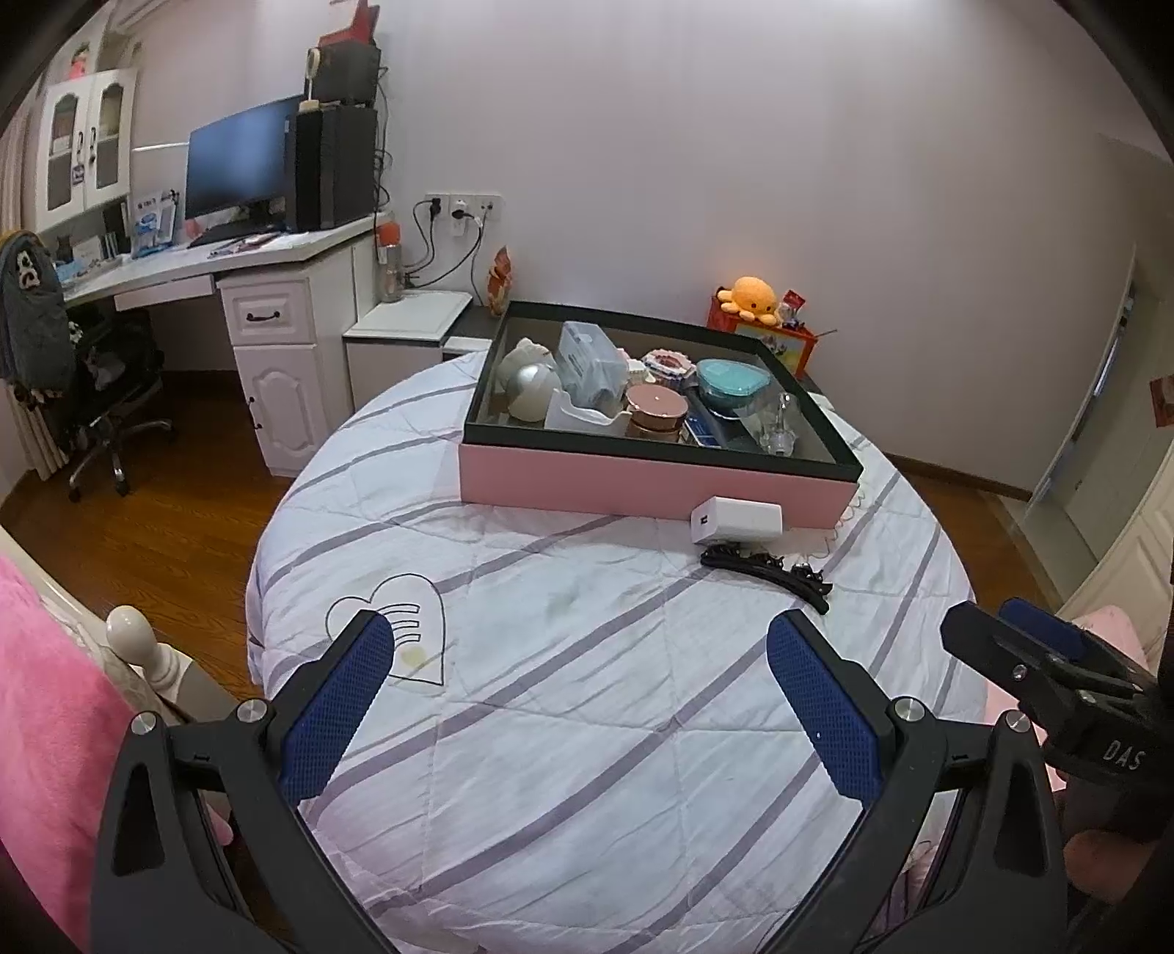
Operator: Suppose the white charger and the orange plush octopus traded spots. Would the white charger then be farther from the camera than the orange plush octopus?
Robot: yes
Operator: Working up from the photo's lower edge, would the orange plush octopus be met later than the black hair clip?
Robot: yes
Operator: If a fog effect that thickens with distance were added to this image, which of the black hair clip or the orange plush octopus would stay more clearly visible?
Robot: the black hair clip
Operator: If someone blew on the black hair clip from the side facing away from the middle of the photo, which way would it drift in the image, left or right?
Robot: left
Operator: If someone viewed this photo upside down, would the orange plush octopus look lower than the white charger to them?
Robot: yes
Operator: Would the black hair clip be cut away before the middle if you cropped the photo bit by bit from its left side?
Robot: no
